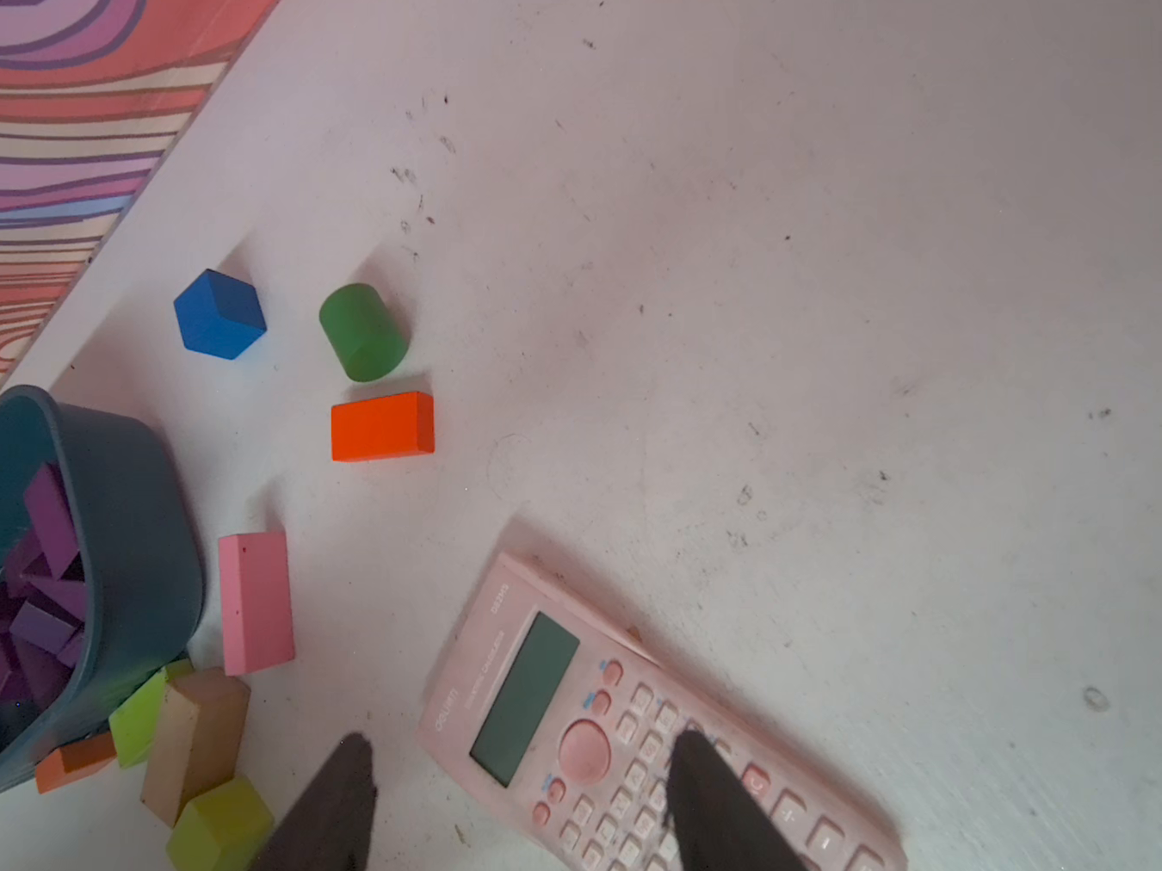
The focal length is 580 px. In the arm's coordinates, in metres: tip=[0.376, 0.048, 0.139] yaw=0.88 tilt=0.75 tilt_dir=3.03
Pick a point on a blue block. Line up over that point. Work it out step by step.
Blue block: pixel (222, 320)
Going straight down, the gripper lands at: (685, 637)
Error right in the image ~ -0.223 m
Error up in the image ~ 0.135 m
Image right, in the arm's axes = (cos(yaw), sin(yaw)) = (cos(0.88), sin(0.88)) = (0.637, 0.771)
Image up, in the arm's axes = (-sin(yaw), cos(yaw)) = (-0.771, 0.637)
Move = error right * image right + error up * image up = -0.223 * (0.637, 0.771) + 0.135 * (-0.771, 0.637) = (-0.246, -0.086) m
Target = tip + move = (0.376, 0.048) + (-0.246, -0.086) = (0.130, -0.038) m
Distance to move = sqrt((-0.246)**2 + (-0.086)**2) = 0.261 m
Lined up to begin with (within 0.02 m)? 0.261 >= 0.02, so no
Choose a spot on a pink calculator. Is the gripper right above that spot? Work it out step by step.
Pink calculator: pixel (555, 714)
Going straight down, the gripper lands at: (685, 637)
Error right in the image ~ -0.044 m
Error up in the image ~ -0.027 m
Image right, in the arm's axes = (cos(yaw), sin(yaw)) = (cos(0.88), sin(0.88)) = (0.637, 0.771)
Image up, in the arm's axes = (-sin(yaw), cos(yaw)) = (-0.771, 0.637)
Move = error right * image right + error up * image up = -0.044 * (0.637, 0.771) + (-0.027) * (-0.771, 0.637) = (-0.007, -0.051) m
Target = tip + move = (0.376, 0.048) + (-0.007, -0.051) = (0.369, -0.003) m
Distance to move = sqrt((-0.007)**2 + (-0.051)**2) = 0.051 m
Lined up (within 0.02 m)? 0.051 >= 0.02, so no
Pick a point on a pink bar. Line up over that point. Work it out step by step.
Pink bar: pixel (256, 611)
Going straight down, the gripper lands at: (685, 637)
Error right in the image ~ -0.198 m
Error up in the image ~ -0.001 m
Image right, in the arm's axes = (cos(yaw), sin(yaw)) = (cos(0.88), sin(0.88)) = (0.637, 0.771)
Image up, in the arm's axes = (-sin(yaw), cos(yaw)) = (-0.771, 0.637)
Move = error right * image right + error up * image up = -0.198 * (0.637, 0.771) + (-0.001) * (-0.771, 0.637) = (-0.125, -0.153) m
Target = tip + move = (0.376, 0.048) + (-0.125, -0.153) = (0.251, -0.105) m
Distance to move = sqrt((-0.125)**2 + (-0.153)**2) = 0.198 m
Lined up to begin with (within 0.02 m)? 0.198 >= 0.02, so no
